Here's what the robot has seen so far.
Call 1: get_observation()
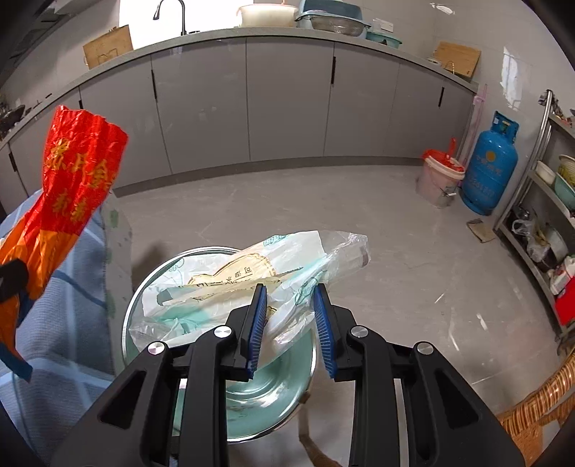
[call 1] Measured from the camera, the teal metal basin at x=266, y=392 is 0.207m away.
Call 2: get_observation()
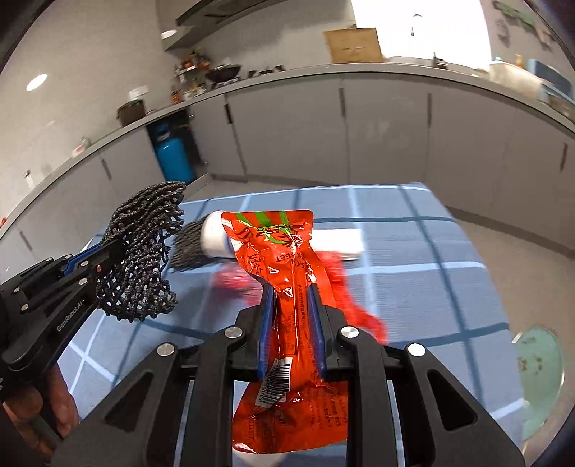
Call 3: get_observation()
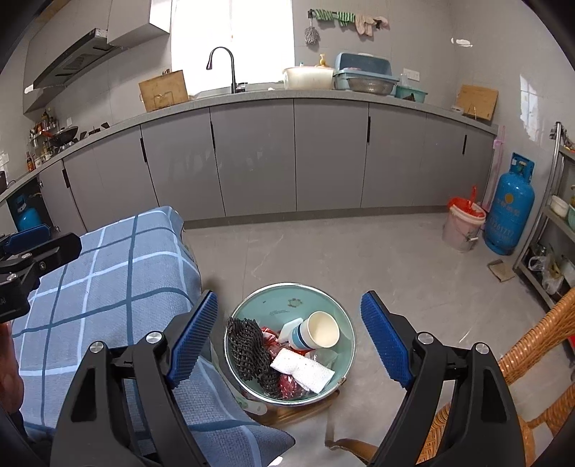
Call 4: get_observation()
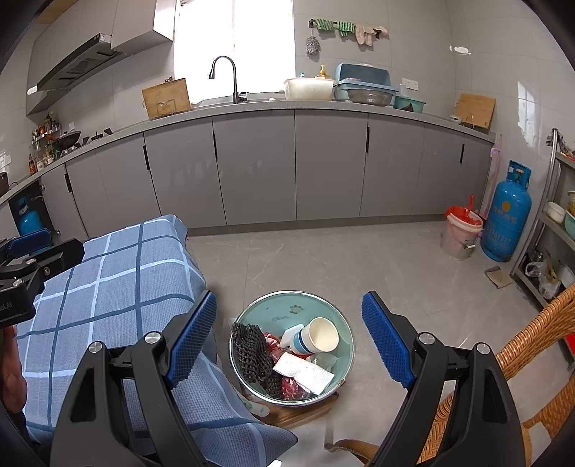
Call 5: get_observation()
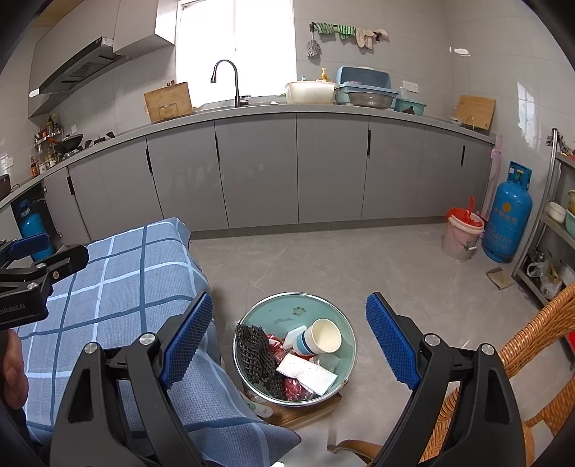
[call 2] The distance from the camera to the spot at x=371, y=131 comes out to 0.980m.
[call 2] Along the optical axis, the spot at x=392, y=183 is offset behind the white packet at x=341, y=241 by 0.804m.
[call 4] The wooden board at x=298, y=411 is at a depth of 0.392m.
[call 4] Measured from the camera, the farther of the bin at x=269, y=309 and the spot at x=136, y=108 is the spot at x=136, y=108.
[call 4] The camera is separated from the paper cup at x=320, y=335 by 0.389m.
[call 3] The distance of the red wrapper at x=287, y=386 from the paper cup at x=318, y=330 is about 0.122m.
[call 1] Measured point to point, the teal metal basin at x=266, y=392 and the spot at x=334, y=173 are 1.185m apart.
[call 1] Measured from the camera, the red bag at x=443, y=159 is 0.925m away.
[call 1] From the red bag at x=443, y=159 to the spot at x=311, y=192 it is 0.765m.
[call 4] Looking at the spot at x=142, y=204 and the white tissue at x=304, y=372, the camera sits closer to the white tissue at x=304, y=372.
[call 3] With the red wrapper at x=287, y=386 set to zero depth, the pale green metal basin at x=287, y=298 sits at 0.098m.
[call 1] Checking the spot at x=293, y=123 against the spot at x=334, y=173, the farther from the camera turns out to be the spot at x=334, y=173.
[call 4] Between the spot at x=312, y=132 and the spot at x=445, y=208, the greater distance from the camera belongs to the spot at x=445, y=208.
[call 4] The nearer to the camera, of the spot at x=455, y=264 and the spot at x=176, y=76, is the spot at x=455, y=264.
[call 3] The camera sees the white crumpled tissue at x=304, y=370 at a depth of 0.325m.
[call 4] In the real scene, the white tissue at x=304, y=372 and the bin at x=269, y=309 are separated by 0.150m, point to point.
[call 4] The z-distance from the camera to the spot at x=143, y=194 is 1.167m.
